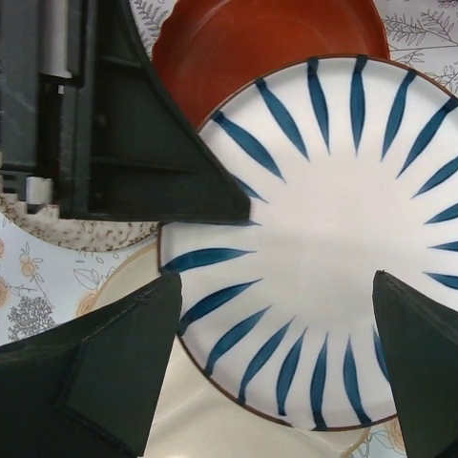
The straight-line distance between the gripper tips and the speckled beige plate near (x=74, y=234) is 22.8 centimetres.
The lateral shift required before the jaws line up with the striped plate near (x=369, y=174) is 5.1 centimetres to the right.
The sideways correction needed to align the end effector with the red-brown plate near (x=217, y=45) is 4.7 centimetres to the left.
